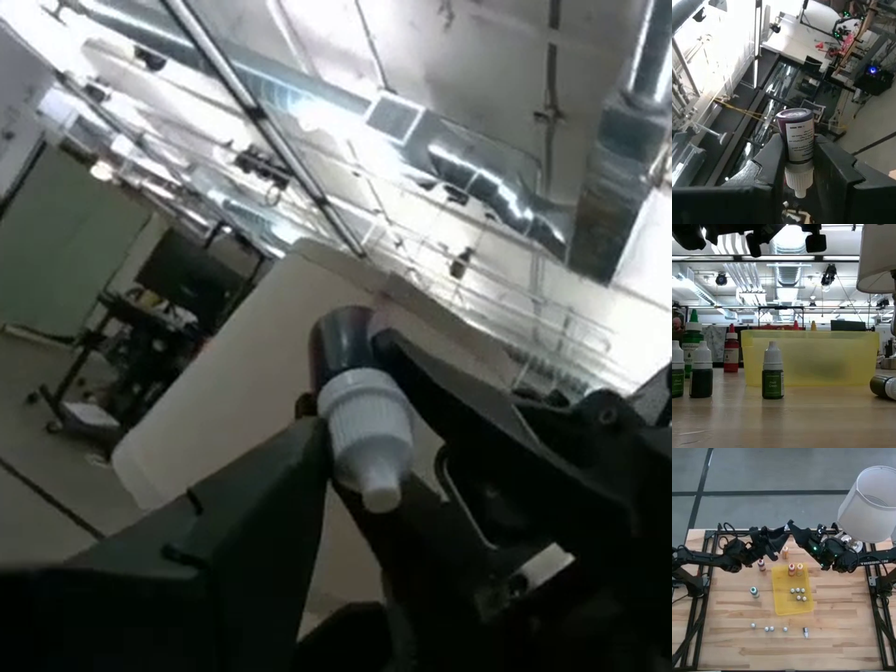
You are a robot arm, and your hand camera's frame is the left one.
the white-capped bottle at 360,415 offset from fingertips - 2.2 cm to the left, 0.7 cm up, 0.1 cm back
